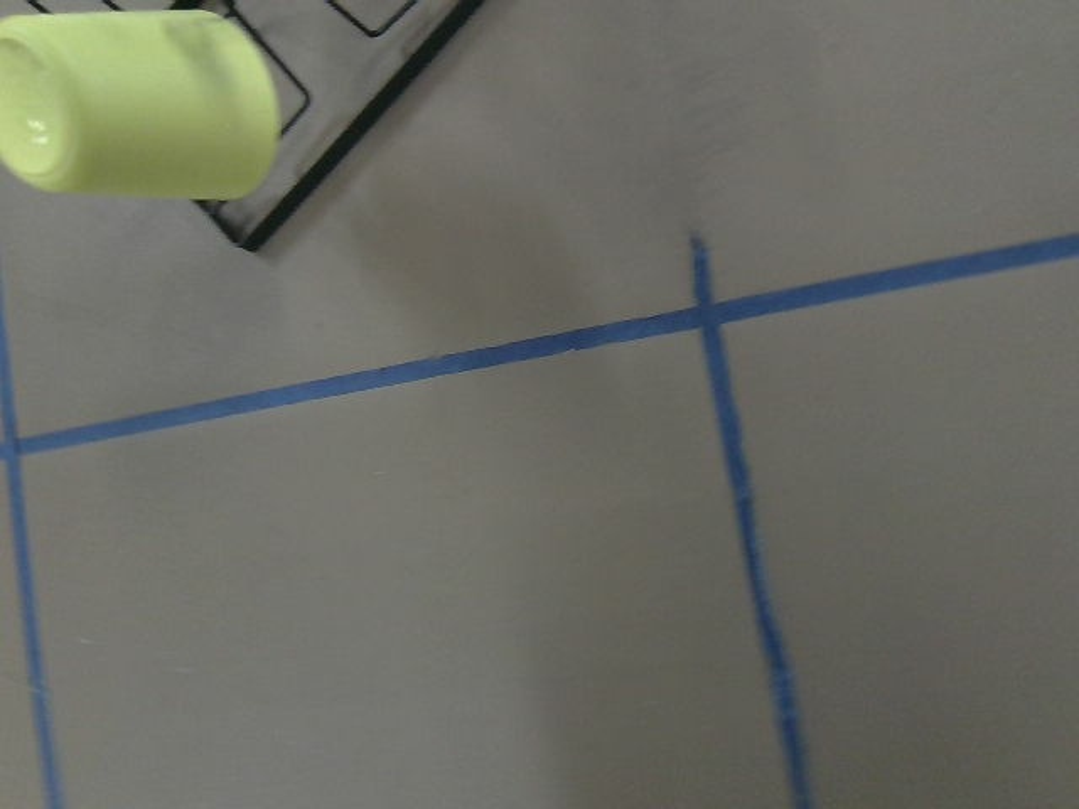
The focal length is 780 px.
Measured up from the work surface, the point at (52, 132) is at 15.6 cm.
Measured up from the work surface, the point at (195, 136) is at 11.9 cm.
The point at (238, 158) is 9.4 cm above the work surface.
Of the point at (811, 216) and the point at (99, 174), the point at (811, 216) is lower.
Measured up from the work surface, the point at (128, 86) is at 14.7 cm.
